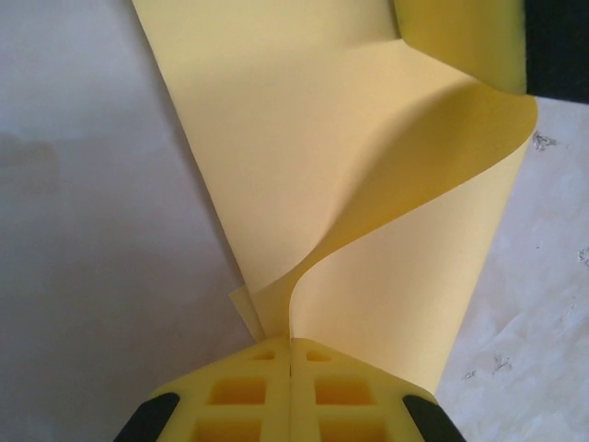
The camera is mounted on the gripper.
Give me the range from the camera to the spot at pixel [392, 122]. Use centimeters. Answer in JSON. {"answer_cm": 9.6}
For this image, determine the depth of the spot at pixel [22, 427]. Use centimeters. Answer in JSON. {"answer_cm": 7.6}
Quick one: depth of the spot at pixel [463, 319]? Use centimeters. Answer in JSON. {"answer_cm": 12.1}
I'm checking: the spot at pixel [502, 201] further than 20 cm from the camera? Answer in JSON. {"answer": false}
